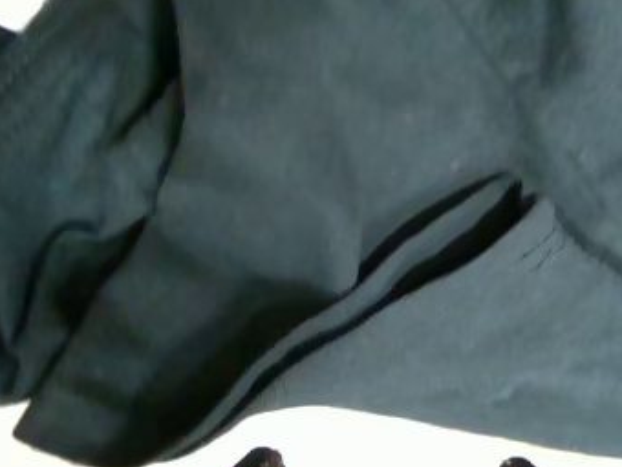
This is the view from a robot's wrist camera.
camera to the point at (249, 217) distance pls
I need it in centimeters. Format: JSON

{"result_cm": 17.9}

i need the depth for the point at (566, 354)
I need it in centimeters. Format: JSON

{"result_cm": 22.1}

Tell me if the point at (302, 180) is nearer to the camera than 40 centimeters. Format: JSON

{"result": true}

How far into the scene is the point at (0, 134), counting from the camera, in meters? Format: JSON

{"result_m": 0.158}

